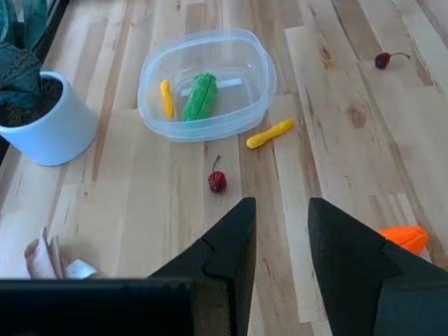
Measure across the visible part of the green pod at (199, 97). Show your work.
True span: about 3.5 cm
Edge pixels: (189, 94), (214, 102)
Apparent span = sqrt((214 - 189)^2 + (102 - 94)^2) = 26 px
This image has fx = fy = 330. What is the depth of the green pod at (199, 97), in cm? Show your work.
Distance = focal length * true span / apparent span = 330 * 3.5 / 26 = 44.4 cm
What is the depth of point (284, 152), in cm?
39.5
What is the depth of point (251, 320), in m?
0.297
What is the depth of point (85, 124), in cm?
42.4
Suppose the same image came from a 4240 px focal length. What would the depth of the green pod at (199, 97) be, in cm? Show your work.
Distance = focal length * true span / apparent span = 4240 * 3.5 / 26 = 570.8 cm
